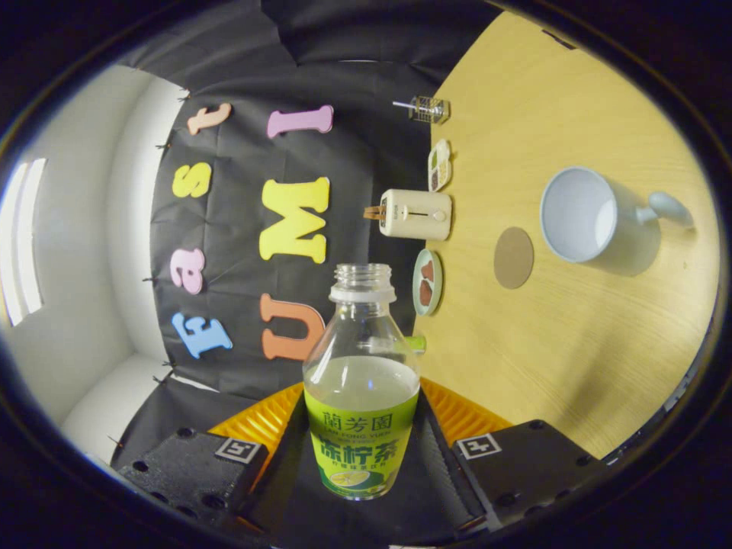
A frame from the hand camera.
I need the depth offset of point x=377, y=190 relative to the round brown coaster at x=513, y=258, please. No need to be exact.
approximately 48 cm
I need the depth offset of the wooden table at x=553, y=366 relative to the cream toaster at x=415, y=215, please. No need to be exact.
approximately -35 cm
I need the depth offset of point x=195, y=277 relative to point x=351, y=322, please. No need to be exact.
approximately 82 cm
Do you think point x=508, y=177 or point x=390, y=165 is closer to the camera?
point x=508, y=177
